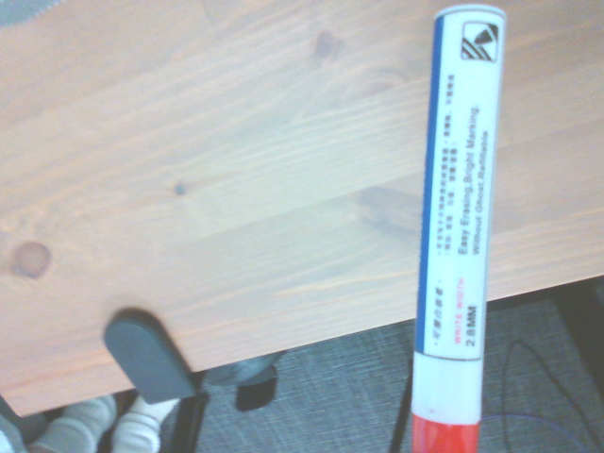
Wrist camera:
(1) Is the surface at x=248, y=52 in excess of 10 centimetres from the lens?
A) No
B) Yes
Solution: B)
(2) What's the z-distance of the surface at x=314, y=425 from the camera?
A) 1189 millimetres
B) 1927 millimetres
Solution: A)
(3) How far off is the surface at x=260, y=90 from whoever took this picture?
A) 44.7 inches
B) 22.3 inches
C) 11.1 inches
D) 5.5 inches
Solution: C)
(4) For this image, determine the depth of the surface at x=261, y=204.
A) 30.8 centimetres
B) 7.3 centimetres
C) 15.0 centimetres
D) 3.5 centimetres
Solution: A)
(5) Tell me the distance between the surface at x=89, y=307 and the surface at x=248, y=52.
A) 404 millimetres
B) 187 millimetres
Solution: B)
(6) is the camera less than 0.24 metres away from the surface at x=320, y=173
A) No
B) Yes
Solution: A)
